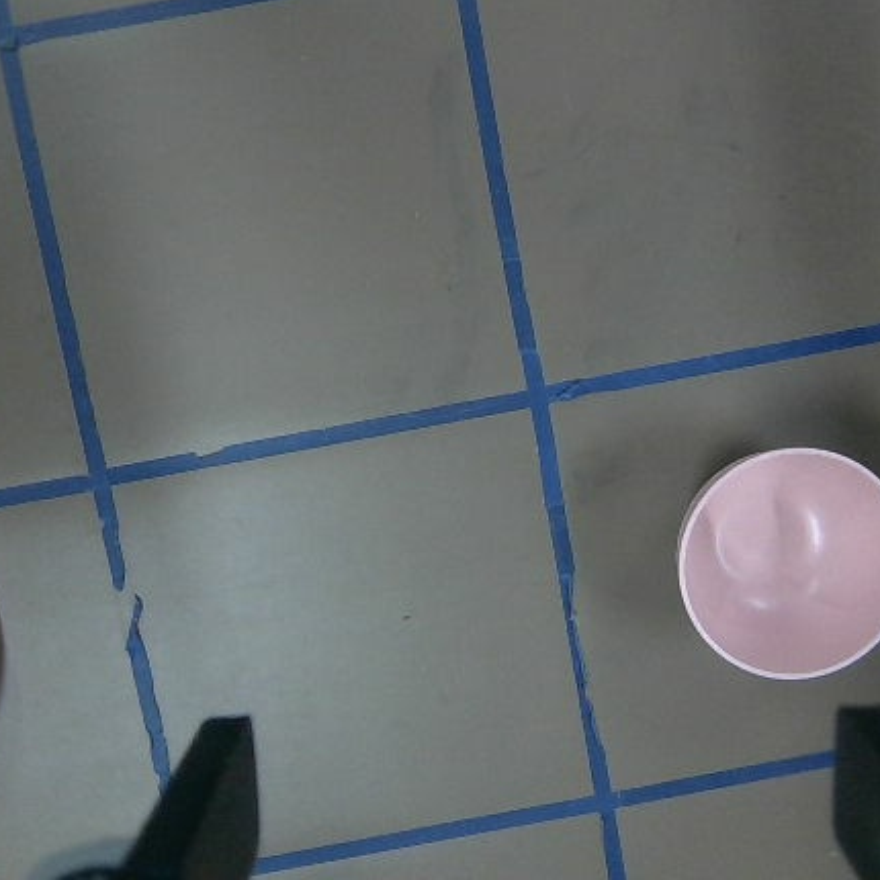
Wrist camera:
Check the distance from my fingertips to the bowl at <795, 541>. Distance from the fingertips to the bowl at <795, 541>: 0.411 meters.
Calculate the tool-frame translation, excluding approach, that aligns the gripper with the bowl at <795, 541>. Shift 0.168 meters right and 0.065 meters down.
